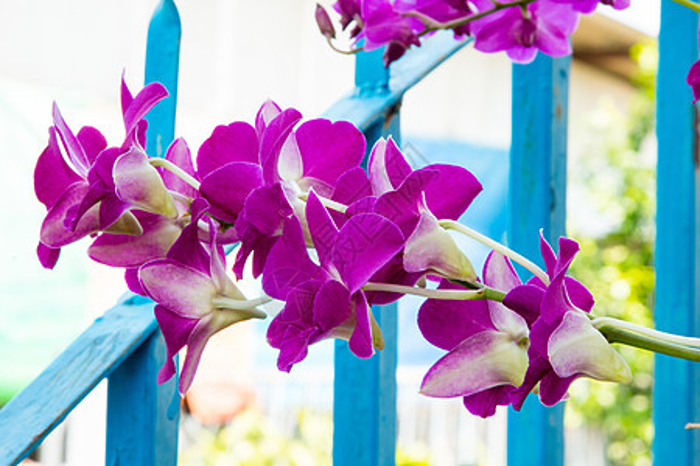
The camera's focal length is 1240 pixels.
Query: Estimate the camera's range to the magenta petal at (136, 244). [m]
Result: Roughly 0.589 meters from the viewpoint.
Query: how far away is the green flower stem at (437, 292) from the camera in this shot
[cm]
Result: About 52.3 centimeters.
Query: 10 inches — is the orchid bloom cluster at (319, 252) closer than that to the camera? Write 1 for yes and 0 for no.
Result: 0
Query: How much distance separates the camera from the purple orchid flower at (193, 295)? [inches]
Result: Its depth is about 22.0 inches.
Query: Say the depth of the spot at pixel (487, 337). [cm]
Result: I'd say 54.7 centimeters.
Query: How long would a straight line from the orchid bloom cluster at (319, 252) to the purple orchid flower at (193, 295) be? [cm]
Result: Looks like 6.5 centimeters.
